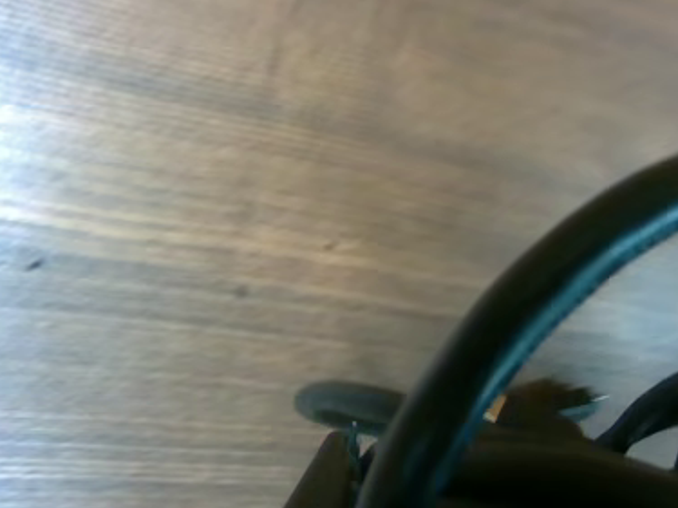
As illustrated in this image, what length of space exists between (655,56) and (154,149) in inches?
7.05

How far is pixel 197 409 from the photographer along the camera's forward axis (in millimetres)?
185

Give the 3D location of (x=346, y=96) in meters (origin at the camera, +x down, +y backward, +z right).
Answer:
(-0.050, -0.187, 0.003)

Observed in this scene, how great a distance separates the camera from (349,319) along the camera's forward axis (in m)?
0.193

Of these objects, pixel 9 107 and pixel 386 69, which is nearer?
pixel 9 107

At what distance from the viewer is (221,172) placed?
0.181 m

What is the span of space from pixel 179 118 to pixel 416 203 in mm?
78

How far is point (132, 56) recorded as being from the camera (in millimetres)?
174

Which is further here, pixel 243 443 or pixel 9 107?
pixel 243 443

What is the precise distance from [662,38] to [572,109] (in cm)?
4.7

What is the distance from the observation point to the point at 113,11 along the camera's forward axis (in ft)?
0.563

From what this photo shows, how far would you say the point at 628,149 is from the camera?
210mm

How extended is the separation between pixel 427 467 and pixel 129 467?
15.1 cm

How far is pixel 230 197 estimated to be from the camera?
182 millimetres

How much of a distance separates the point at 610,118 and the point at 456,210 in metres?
0.069

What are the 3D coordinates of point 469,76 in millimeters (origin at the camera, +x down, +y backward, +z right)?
(-60, -195, 44)

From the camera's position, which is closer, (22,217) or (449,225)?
(22,217)

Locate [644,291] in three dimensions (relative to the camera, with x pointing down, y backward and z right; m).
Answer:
(0.015, -0.216, 0.117)

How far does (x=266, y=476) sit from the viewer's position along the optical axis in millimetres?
191

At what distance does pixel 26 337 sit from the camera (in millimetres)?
174

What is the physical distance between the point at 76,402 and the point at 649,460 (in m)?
0.207
